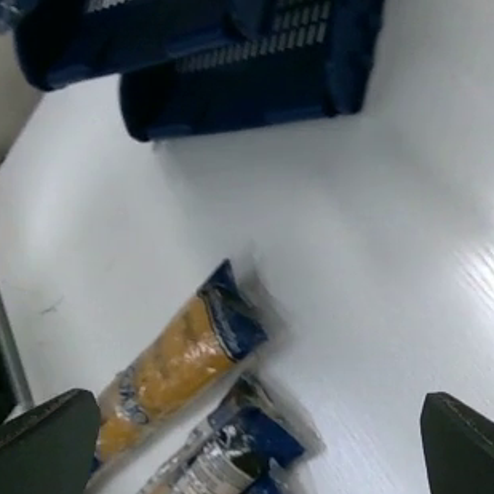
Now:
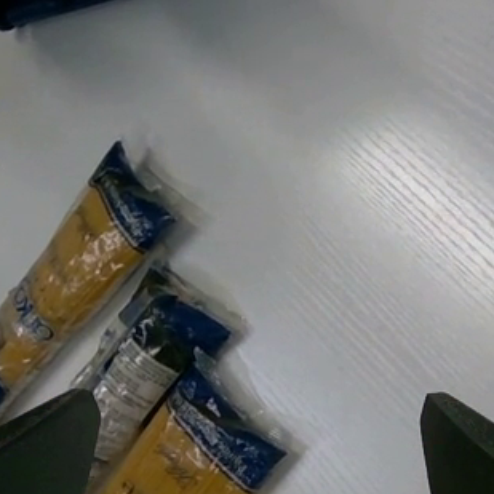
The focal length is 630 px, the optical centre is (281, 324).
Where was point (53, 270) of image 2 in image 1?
[156, 366]
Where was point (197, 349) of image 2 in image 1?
[272, 459]
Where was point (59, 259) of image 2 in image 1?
[162, 357]
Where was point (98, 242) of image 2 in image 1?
[198, 346]
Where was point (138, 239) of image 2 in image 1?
[233, 350]
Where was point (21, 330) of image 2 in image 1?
[121, 412]
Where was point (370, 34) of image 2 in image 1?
[461, 195]
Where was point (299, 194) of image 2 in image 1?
[382, 331]
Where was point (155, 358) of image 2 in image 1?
[234, 463]
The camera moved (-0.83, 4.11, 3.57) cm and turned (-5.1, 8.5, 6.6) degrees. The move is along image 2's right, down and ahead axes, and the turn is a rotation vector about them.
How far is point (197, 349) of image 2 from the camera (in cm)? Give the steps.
Same point in image 1: (272, 459)
Lens distortion: small
Without the rotation = (272, 459) rotated by (5.1, -8.5, -6.6) degrees = (191, 408)
Shift in y = 408 - 349 = 59 px
Pixels from centre = 408 - 324 = 84 px
Depth = (focal length * move down - pixels from centre * move ahead) / shift = (630 * 4.11 - 84 * 3.57) / 59 = (2589.3 - 299.88) / 59 = 2289.42 / 59 = 38.8 cm
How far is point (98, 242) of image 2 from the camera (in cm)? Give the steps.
Same point in image 1: (198, 346)
Lens distortion: small
Without the rotation = (198, 346) rotated by (5.1, -8.5, -6.6) degrees = (100, 305)
Shift in y = 305 - 242 = 63 px
Pixels from centre = 305 - 324 = -19 px
Depth = (focal length * move down - pixels from centre * move ahead) / shift = (630 * 4.11 - (-19) * 3.57) / 63 = (2589.3 - (-67.83)) / 63 = 2657.13 / 63 = 42.2 cm
